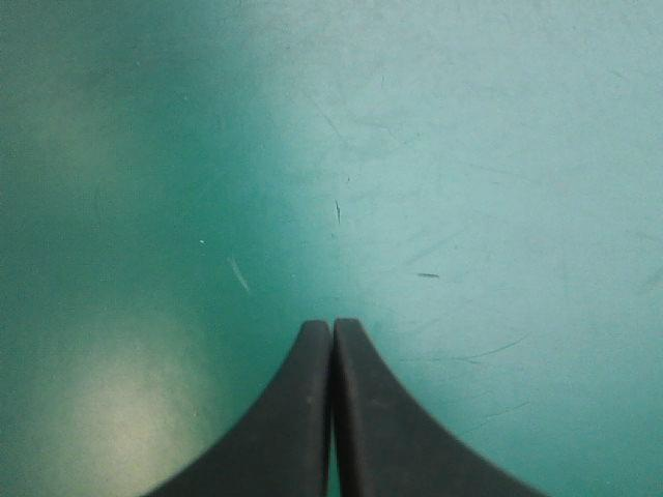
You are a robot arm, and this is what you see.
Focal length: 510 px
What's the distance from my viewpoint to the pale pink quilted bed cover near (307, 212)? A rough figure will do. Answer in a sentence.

I can't find the pale pink quilted bed cover in this picture.

What depth does the camera see the point at (185, 324) at? A rough figure will do. Answer in a sentence.

In this image, the depth of the point at (185, 324) is roughly 24 cm.

Find the teal-green surface cover and give the pixel.

(465, 154)

Not the pixel distance, the real one: how far is the point at (164, 121) from the point at (606, 299)? A rough figure will do. Answer in a sentence.

Between the point at (164, 121) and the point at (606, 299), the distance is 22 cm.

